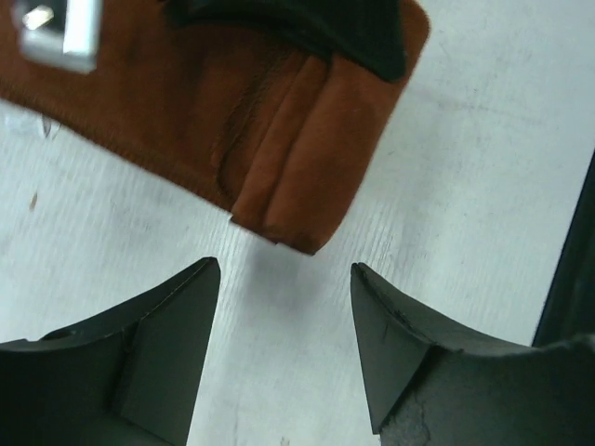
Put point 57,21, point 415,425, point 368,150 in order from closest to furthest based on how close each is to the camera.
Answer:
1. point 415,425
2. point 57,21
3. point 368,150

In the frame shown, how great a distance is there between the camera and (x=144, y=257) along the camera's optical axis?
239 millimetres

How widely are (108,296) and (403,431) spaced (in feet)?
0.718

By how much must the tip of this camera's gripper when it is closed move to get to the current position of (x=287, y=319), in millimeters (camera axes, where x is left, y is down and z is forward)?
(0, 43, 91)

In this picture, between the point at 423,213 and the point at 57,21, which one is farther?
the point at 423,213

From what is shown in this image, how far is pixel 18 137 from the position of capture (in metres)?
0.237

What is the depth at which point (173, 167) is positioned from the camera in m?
0.235

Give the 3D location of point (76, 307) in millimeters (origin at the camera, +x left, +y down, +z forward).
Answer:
(145, 53, 239)

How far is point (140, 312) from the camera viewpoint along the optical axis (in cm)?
8.9

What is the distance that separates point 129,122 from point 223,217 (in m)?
0.086

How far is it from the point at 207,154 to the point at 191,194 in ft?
0.093

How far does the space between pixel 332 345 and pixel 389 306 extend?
157 millimetres

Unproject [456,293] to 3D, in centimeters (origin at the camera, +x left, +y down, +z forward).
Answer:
(-10.7, 4.4, 24.2)

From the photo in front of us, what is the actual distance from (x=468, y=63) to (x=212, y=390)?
27.5cm

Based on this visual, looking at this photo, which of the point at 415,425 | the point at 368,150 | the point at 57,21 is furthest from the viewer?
the point at 368,150

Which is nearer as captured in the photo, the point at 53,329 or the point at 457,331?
the point at 457,331

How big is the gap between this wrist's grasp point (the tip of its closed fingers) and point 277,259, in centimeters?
9.1

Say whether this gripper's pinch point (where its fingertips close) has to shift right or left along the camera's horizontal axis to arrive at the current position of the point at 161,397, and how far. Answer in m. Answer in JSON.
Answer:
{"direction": "left", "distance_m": 0.029}

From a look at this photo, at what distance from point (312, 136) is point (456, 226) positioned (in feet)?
0.392

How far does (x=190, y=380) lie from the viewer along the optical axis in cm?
11.5

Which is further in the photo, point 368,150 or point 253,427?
point 253,427

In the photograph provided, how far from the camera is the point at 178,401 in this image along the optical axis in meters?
0.105

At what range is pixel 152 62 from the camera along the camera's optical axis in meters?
0.226

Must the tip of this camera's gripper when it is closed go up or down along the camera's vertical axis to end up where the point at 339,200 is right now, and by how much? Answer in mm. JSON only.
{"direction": "up", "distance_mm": 31}

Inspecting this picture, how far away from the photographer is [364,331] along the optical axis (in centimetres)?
11.9

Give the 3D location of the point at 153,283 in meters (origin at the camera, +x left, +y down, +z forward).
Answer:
(0.093, 0.037, 0.240)

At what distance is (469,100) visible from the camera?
0.787 ft
